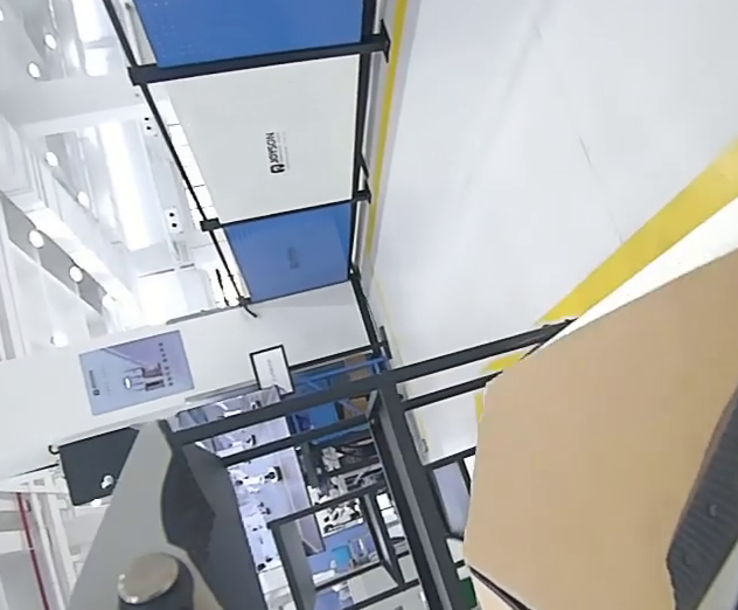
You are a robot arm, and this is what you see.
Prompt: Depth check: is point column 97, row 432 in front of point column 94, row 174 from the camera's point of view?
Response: Yes.

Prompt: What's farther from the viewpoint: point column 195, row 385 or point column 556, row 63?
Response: Point column 195, row 385.

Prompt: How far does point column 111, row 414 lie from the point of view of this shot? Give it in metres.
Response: 3.93 metres.

